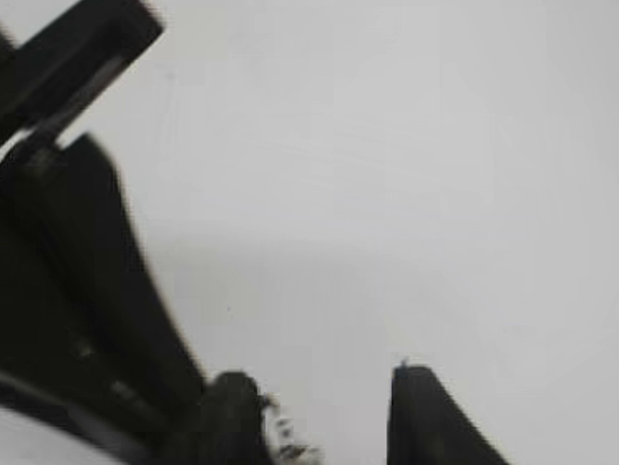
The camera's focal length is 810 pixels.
Roughly how far is pixel (203,141) from pixel (272,359) in the actual scene? Answer in millimeters.
about 113 mm
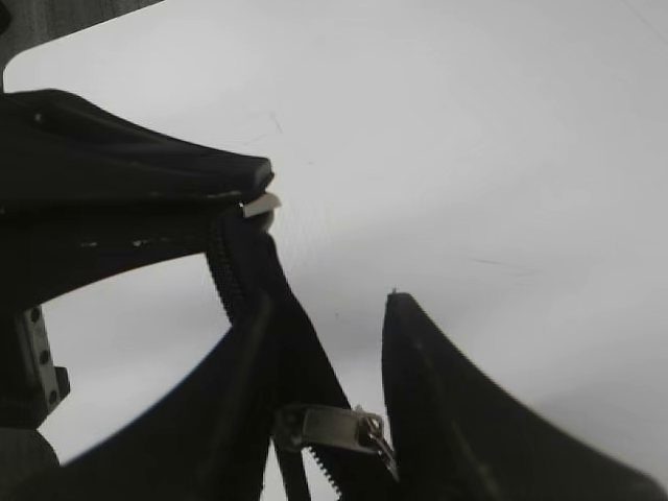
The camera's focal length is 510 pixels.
Roughly how far is pixel (109,99) from pixel (170,323) in the actual scene? Answer in millimeters.
about 263 mm
